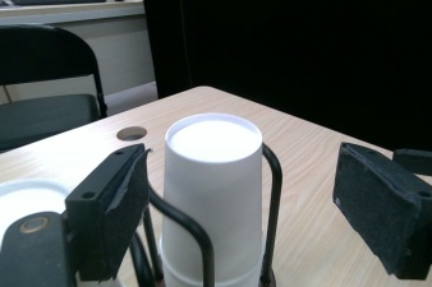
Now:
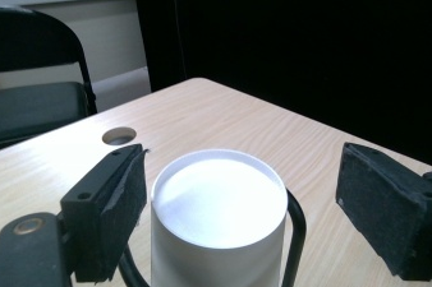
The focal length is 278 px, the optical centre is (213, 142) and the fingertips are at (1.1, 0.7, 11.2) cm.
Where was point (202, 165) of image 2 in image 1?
[202, 124]
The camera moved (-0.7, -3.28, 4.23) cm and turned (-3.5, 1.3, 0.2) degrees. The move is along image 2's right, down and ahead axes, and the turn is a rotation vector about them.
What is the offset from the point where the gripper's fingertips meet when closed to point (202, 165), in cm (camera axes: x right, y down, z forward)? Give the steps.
Match in image 1: (202, 124)
Lens distortion: small
Corrected for the turn = (202, 124) rotated by (3.5, -1.3, -0.2) degrees = (195, 107)
Disparity in y = 107 - 165 = -58 px
Pixels from centre = 107 - 142 = -35 px
Depth = (focal length * move down - pixels from centre * move ahead) / disparity = (278 * (-3.28) - (-35) * 4.23) / (-58) = (-911.84 - (-148.05)) / (-58) = -763.79 / (-58) = 13.2 cm
Right of the camera = (x - centre x) * depth / focal length = (202 - 213) * 13.2 / 278 = -0.5 cm
Down from the camera = (y - centre y) * depth / focal length = (165 - 142) * 13.2 / 278 = 1.1 cm
Offset = (right, down, depth) - fingertips = (-0.5, 1.1, 13.2) - (1.1, 0.7, 11.2) = (-1.6, 0.4, 2.0) cm
Between the fingers? no
